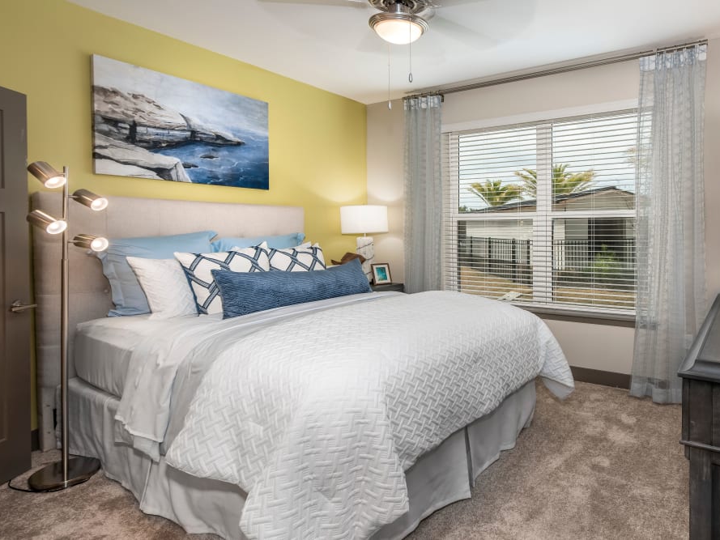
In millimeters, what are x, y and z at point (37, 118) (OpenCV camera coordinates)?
(-1725, -811, 2701)

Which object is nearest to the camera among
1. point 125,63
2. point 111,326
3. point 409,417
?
point 409,417

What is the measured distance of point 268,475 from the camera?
1427 millimetres

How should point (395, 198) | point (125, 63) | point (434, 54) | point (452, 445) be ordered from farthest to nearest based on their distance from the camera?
point (395, 198) > point (434, 54) > point (125, 63) > point (452, 445)

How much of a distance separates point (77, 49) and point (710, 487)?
3.45 meters

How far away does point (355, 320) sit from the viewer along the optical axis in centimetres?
210

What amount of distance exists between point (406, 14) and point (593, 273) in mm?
2430

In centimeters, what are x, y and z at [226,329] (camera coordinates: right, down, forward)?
(-57, 26, 213)

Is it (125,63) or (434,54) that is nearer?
(125,63)

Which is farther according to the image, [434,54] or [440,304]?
[434,54]

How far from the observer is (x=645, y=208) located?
3454 mm

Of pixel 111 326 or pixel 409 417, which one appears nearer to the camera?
pixel 409 417

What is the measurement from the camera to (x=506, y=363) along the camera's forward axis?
2.34 meters

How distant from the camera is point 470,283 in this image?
14.8 ft

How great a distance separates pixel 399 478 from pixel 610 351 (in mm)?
2879

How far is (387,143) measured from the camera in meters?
4.91

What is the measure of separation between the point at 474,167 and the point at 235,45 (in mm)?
2222

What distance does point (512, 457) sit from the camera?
8.36ft

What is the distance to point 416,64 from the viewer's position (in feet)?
12.5

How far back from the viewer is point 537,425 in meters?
2.96

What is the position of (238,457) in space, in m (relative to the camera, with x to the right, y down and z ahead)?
(-0.39, 0.60, 1.59)

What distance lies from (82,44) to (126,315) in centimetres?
157

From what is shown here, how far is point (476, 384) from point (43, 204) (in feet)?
7.74
